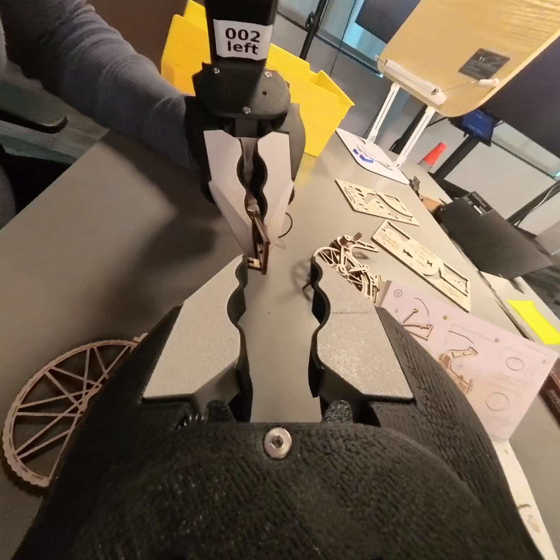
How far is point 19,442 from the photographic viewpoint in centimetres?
10.4

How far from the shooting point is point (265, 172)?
0.169 m

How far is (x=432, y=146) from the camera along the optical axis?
9.038 ft

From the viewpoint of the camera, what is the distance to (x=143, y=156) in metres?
0.261

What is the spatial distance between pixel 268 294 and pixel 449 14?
71.0cm

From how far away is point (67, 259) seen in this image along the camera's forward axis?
16.1 centimetres

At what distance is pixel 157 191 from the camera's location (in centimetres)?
23.6

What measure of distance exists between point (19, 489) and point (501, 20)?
78.6 cm

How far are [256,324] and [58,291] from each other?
129 mm

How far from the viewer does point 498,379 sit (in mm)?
199

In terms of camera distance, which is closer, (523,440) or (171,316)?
(171,316)

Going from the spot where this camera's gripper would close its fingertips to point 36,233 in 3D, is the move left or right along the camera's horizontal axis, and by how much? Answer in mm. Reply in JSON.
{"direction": "left", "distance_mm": 170}

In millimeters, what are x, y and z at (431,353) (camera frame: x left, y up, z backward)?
(-123, -59, -190)

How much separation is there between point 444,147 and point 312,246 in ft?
5.032

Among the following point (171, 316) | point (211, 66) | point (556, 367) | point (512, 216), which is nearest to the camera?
point (171, 316)

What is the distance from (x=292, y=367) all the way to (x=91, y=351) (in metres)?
0.127

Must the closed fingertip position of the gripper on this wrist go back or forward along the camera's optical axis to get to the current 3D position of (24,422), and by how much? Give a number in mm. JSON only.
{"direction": "back", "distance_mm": 45}

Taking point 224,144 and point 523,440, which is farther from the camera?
point 523,440

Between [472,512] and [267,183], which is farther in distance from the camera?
[267,183]

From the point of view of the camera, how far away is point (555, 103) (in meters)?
1.310

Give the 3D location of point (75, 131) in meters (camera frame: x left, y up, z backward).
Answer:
(1.031, 0.749, -1.183)

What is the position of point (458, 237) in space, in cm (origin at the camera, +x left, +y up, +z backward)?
(-42.2, 10.0, -55.4)

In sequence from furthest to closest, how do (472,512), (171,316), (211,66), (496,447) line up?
1. (496,447)
2. (211,66)
3. (171,316)
4. (472,512)

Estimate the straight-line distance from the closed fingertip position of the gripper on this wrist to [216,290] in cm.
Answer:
6.0

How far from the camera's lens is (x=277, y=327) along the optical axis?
7.56 inches

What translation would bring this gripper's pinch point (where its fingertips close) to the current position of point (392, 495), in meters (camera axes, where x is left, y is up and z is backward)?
(-0.021, -0.053, 0.110)

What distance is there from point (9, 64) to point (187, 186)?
1.245 m
